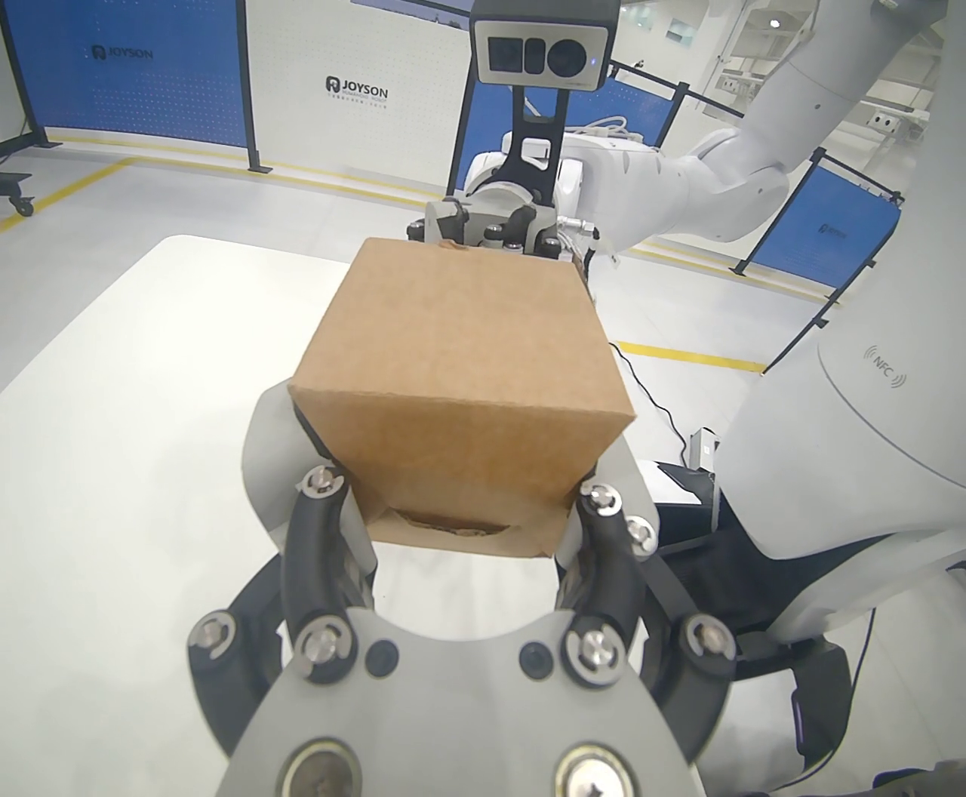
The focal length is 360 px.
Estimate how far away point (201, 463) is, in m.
0.312
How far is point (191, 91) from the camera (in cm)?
214.8
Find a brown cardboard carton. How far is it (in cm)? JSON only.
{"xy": [461, 380], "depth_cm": 8.2}
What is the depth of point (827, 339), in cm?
30.9
